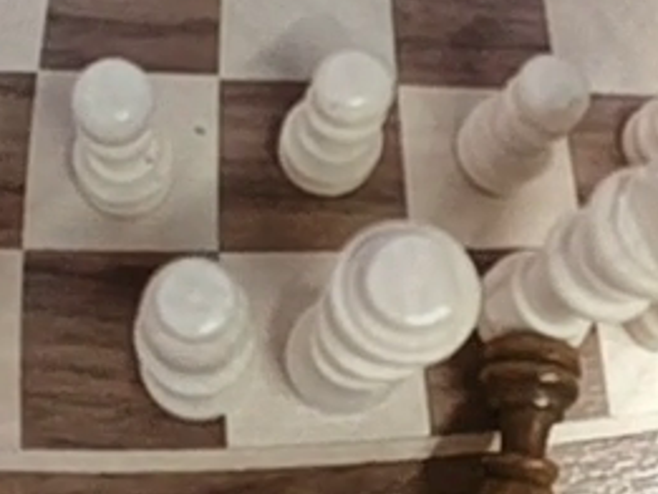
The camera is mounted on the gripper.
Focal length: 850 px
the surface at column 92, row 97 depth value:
4.2 inches
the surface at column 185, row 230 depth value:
5.1 inches
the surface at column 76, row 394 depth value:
4.8 inches
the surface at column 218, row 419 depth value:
4.9 inches
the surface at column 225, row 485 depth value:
4.8 inches
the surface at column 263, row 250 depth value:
5.2 inches
